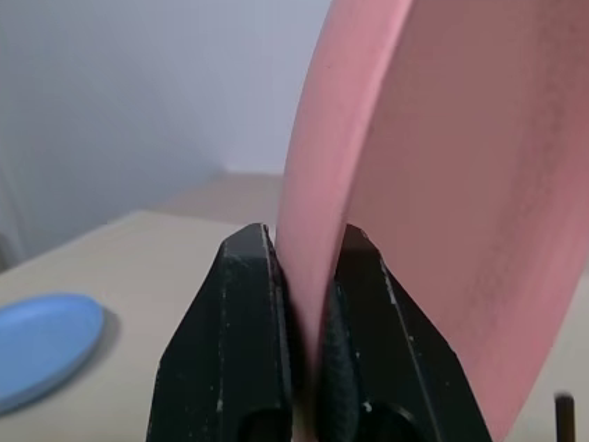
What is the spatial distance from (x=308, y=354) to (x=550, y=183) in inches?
5.87

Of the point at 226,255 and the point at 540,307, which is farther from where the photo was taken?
the point at 540,307

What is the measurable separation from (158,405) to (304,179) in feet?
0.108

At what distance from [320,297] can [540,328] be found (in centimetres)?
14.9

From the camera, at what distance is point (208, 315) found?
0.066 metres

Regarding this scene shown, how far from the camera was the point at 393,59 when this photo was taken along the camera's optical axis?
62mm

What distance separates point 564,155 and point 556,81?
0.086 feet

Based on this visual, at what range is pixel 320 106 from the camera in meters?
0.070

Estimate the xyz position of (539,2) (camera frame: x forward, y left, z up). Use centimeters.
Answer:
(15.3, -6.6, 5.9)

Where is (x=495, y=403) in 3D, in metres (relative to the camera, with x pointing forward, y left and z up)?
(0.183, -0.063, -0.058)

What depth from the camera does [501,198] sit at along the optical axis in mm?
180

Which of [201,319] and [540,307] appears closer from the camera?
[201,319]

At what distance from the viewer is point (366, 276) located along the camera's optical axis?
71 millimetres

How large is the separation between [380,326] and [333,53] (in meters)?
0.034

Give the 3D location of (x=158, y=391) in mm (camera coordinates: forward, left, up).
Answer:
(62, 16, -19)

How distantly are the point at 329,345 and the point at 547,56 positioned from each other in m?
0.139

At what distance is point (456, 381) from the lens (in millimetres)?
66

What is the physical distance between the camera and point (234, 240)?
0.078m

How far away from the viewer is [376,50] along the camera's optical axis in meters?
0.063

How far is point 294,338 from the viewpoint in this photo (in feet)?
0.240
